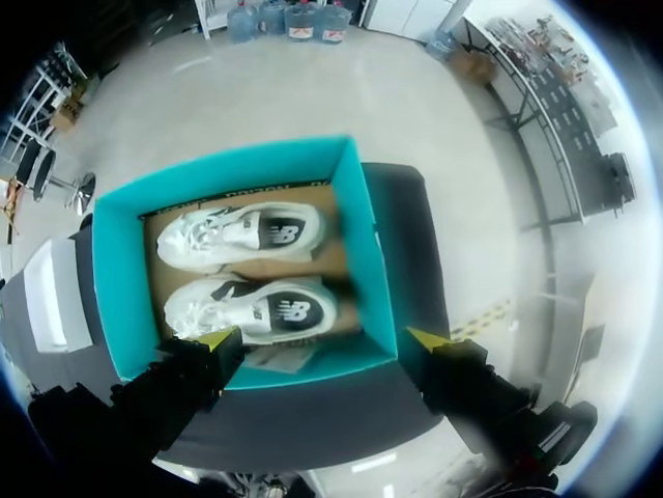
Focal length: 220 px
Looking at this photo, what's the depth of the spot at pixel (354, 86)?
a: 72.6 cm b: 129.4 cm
b: 129.4 cm
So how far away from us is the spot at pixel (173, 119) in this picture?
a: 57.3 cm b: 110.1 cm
b: 110.1 cm
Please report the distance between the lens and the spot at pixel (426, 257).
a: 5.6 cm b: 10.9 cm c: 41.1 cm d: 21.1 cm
c: 41.1 cm
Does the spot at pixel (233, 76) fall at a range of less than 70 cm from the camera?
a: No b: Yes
a: No
